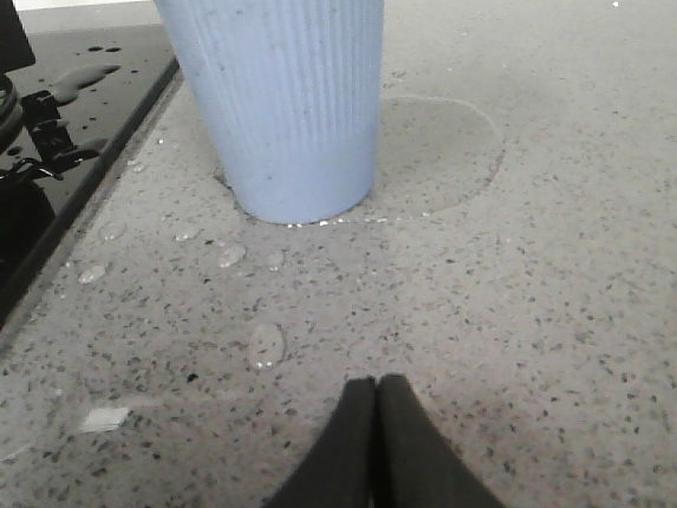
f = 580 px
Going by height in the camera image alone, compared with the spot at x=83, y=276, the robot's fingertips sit lower.
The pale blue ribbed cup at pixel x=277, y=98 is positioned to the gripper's left.
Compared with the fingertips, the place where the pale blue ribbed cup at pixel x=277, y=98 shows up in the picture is higher.
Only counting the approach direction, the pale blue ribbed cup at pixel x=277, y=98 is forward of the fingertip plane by 8.7 cm.
